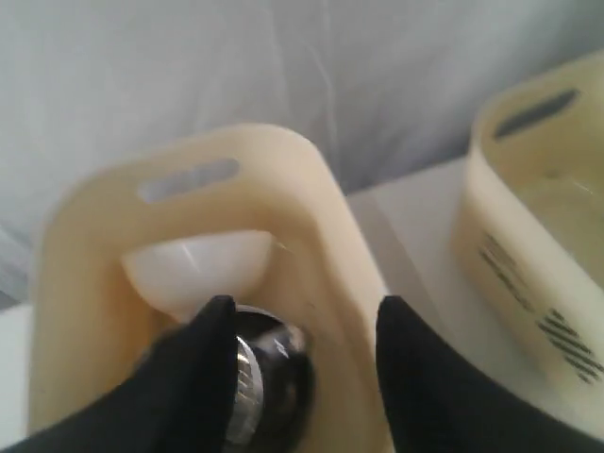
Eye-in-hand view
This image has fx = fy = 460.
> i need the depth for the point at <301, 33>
About 371 millimeters.
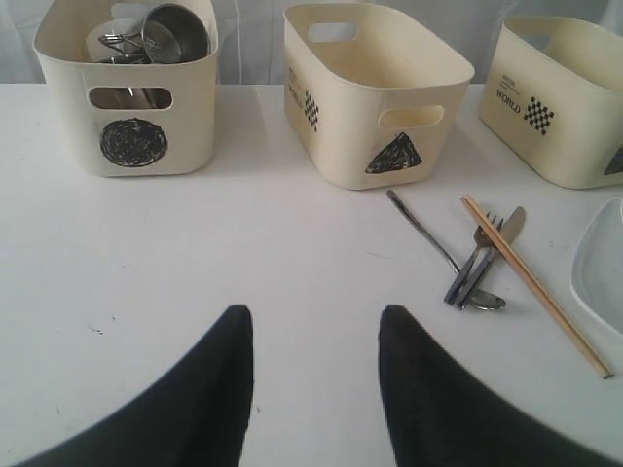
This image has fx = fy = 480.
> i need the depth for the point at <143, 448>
About 63 millimeters.
